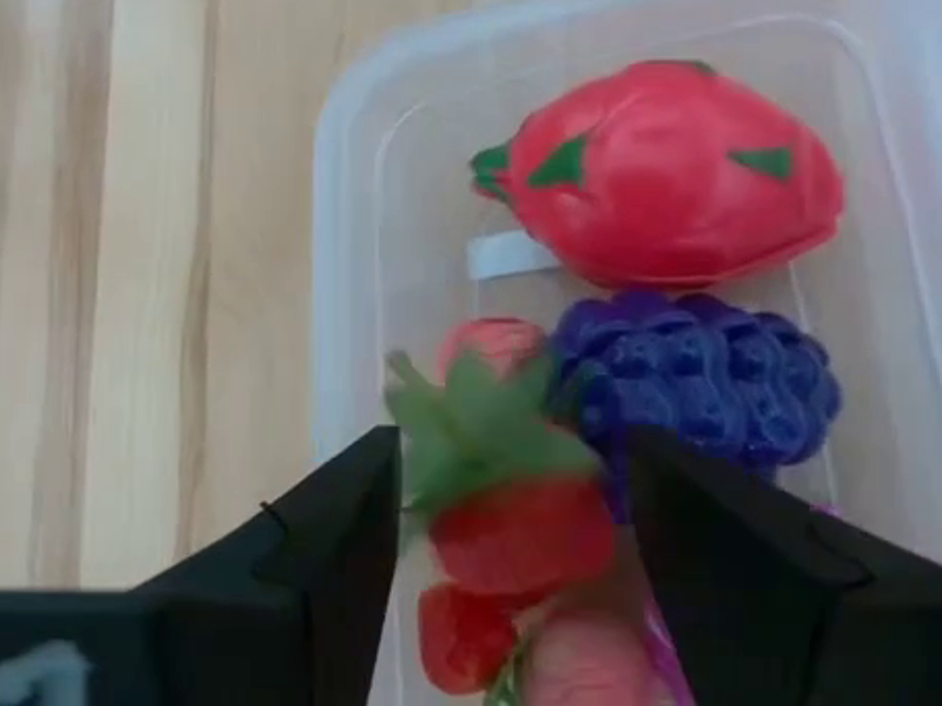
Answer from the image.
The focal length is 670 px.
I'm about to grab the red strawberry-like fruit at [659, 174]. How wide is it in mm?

60 mm

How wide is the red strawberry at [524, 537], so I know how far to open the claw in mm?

22 mm

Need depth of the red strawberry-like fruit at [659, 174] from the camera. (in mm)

129 mm

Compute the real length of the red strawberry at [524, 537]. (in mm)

34 mm

